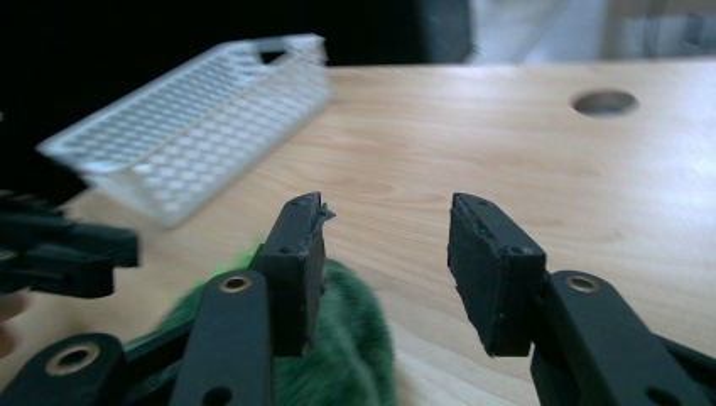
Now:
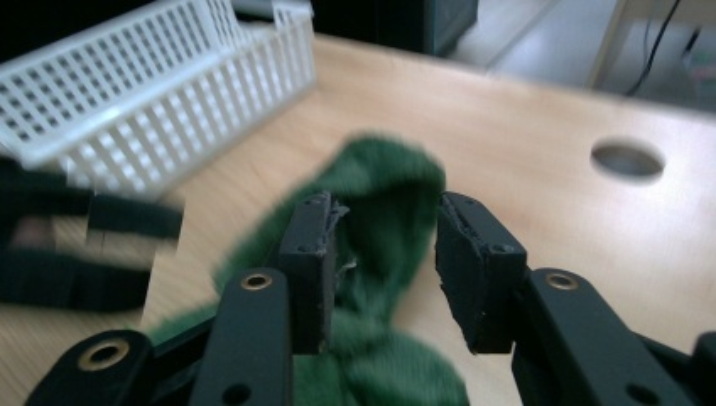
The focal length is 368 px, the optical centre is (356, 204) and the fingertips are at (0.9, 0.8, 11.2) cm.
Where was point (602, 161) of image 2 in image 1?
[585, 110]
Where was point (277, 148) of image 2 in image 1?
[302, 152]
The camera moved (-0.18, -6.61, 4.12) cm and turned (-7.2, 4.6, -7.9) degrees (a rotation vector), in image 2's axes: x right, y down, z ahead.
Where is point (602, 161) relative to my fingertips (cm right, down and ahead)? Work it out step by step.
In image 1: (585, 110)
Lens distortion: small
Without the rotation = (585, 110) rotated by (7.2, -4.6, 7.9) degrees = (566, 95)
Parallax in y = 95 - 161 = -66 px
Pixels from centre = 95 - 204 = -109 px
Depth = (focal length * move down - pixels from centre * move ahead) / parallax = (368 * (-6.61) - (-109) * 4.12) / (-66) = (-2432.48 - (-449.08)) / (-66) = -1983.4 / (-66) = 30.1 cm
Right of the camera ≈ 20.4 cm
Down from the camera ≈ -3.5 cm
From the fingertips = (right, down, depth) - fingertips = (20.4, -3.5, 30.1) - (0.9, 0.8, 11.2) = (19.5, -4.3, 18.9) cm
Between the fingers? no
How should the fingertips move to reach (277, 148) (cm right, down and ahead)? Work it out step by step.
In image 1: (302, 152)
Lens distortion: small
Without the rotation = (302, 152) rotated by (7.2, -4.6, 7.9) degrees = (281, 93)
Parallax in y = 93 - 148 = -55 px
Pixels from centre = 93 - 204 = -111 px
Depth = (focal length * move down - pixels from centre * move ahead) / parallax = (368 * (-6.61) - (-111) * 4.12) / (-55) = (-2432.48 - (-457.32)) / (-55) = -1975.16 / (-55) = 35.9 cm
Right of the camera = (x - centre x) * depth / focal length = (277 - 356) * 35.9 / 368 = -7.7 cm
Down from the camera = (y - centre y) * depth / focal length = (148 - 204) * 35.9 / 368 = -5.5 cm
From the fingertips = (right, down, depth) - fingertips = (-7.7, -5.5, 35.9) - (0.9, 0.8, 11.2) = (-8.6, -6.3, 24.7) cm
Between the fingers? no
